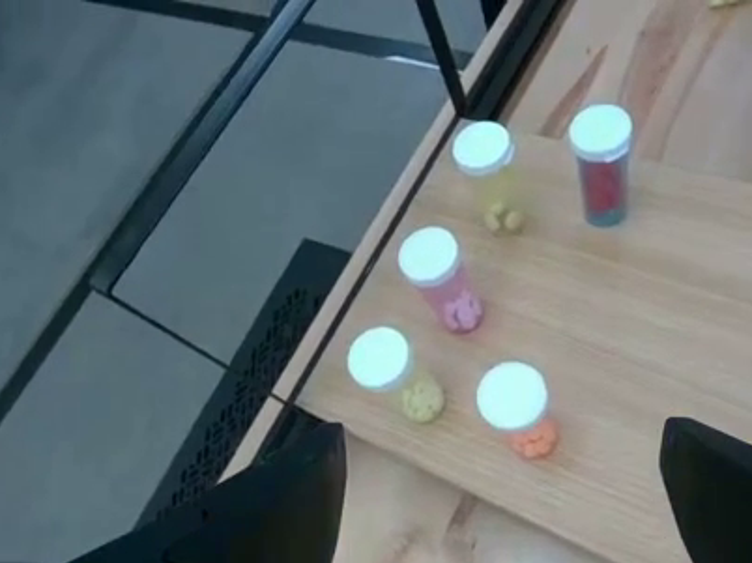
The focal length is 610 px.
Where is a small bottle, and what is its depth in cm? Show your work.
Pixel: (429, 262)
Opposite edges: (419, 290), (464, 272)
Span in the image = sqrt((464 - 419)^2 + (290 - 272)^2) = 48 px
Real span: about 2.1 cm
Depth = focal length * real span / span in the image = 610 * 2.1 / 48 = 26.7 cm
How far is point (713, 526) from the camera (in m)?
0.09
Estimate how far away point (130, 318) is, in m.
1.60
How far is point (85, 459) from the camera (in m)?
1.47
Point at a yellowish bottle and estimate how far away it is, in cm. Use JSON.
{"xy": [483, 146], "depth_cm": 27.5}
